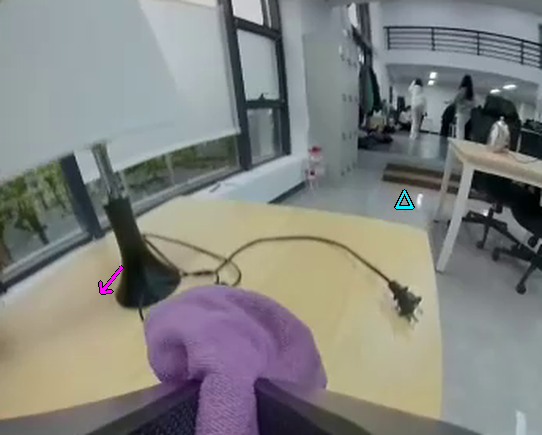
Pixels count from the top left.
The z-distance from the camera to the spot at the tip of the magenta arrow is 28.9 cm.
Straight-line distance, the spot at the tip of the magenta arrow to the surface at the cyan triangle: 301.8 cm.
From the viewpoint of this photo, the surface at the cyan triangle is 269.3 cm away.
